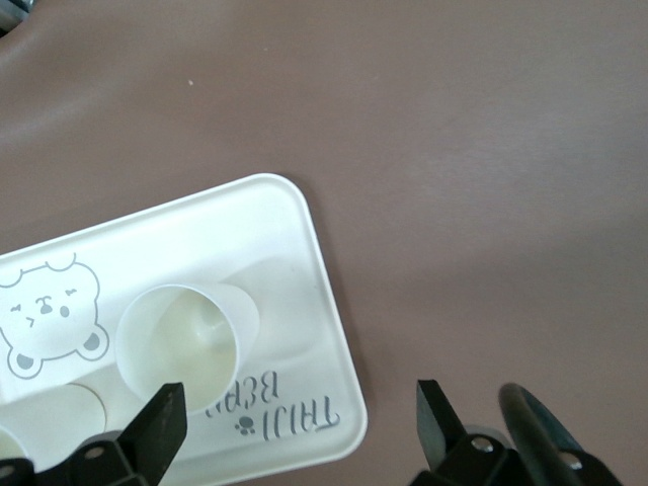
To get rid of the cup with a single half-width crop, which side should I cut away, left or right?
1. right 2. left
2
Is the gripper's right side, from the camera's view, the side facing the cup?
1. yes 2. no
2
